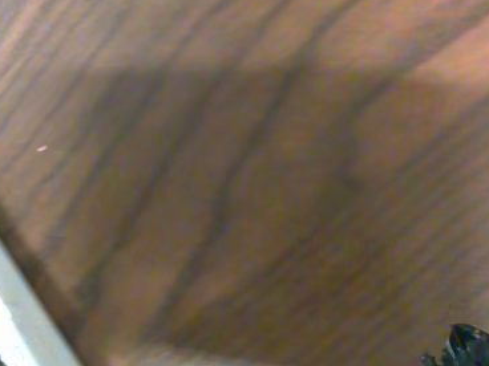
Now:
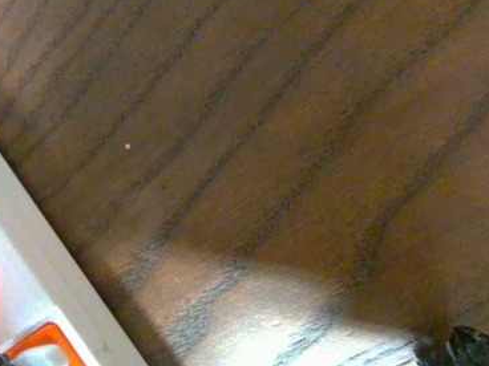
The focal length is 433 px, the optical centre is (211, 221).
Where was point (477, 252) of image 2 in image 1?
[294, 196]
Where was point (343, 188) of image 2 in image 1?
[194, 161]
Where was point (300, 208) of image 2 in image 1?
[166, 180]
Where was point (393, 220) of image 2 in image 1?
[232, 180]
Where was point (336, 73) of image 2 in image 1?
[182, 82]
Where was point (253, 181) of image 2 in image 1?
[131, 163]
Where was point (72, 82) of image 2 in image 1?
[4, 108]
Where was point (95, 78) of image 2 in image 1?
[20, 104]
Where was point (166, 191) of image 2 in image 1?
[69, 179]
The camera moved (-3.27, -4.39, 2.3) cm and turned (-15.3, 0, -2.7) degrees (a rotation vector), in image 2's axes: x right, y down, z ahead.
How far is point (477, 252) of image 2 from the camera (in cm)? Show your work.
Same point in image 1: (294, 196)
Lens distortion: small
Corrected for the turn = (294, 196) rotated by (15.3, 0, 2.7) degrees = (302, 80)
Disparity in x = 302 − 477 = -175 px
Pixels from centre = 302 − 211 = 91 px
Depth = (focal length × move right − pixels from centre × move ahead) ÷ disparity = (433 × (-3.27) − 91 × 2.3) ÷ (-175) = (-1415.91 − 209.3) ÷ (-175) = -1625.21 ÷ (-175) = 9.3 cm
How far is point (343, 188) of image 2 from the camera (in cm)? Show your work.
Same point in image 1: (194, 161)
Lens distortion: small
Corrected for the turn = (194, 161) rotated by (15.3, 0, 2.7) degrees = (199, 35)
Disparity in y = 35 − 188 = -153 px
Pixels from centre = 35 − 221 = -186 px
Depth = (focal length × move down − pixels from centre × move ahead) ÷ disparity = (433 × (-4.39) − (-186) × 2.3) ÷ (-153) = (-1900.87 − (-427.8)) ÷ (-153) = -1473.07 ÷ (-153) = 9.6 cm
